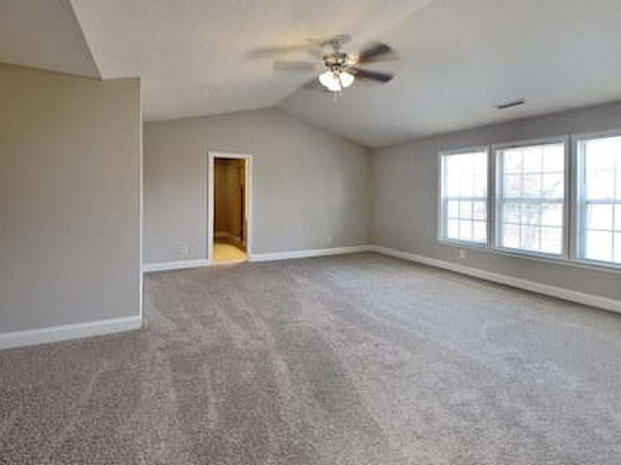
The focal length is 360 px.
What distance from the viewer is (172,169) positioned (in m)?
5.84

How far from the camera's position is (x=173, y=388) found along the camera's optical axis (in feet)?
7.84

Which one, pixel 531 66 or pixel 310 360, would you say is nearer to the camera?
pixel 310 360

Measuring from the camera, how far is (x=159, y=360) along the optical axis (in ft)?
9.11

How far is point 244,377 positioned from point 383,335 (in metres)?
1.31

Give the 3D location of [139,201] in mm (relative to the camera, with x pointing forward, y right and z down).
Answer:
(3268, -1548, -286)

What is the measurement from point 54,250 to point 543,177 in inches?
209

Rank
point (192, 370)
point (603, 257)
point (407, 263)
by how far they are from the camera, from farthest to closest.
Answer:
point (407, 263) > point (603, 257) > point (192, 370)

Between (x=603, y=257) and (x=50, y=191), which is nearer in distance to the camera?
(x=50, y=191)

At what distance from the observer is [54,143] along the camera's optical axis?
9.64ft

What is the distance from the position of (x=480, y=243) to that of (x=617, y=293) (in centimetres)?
177

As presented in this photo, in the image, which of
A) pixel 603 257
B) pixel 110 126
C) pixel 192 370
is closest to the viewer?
pixel 192 370

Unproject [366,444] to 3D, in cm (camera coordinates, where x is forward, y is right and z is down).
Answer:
(188, 28, 106)

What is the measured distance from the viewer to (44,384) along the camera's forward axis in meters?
2.42

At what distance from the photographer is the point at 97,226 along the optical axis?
10.4ft

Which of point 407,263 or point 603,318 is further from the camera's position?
point 407,263

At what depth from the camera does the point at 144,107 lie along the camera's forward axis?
15.2ft

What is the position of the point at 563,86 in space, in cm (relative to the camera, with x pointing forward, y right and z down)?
(358, 256, -149)

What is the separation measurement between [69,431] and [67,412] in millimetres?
195

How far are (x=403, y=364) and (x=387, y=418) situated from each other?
0.68 metres

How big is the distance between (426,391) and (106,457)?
180 centimetres

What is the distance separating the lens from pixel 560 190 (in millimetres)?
4310

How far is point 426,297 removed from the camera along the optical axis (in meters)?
4.40
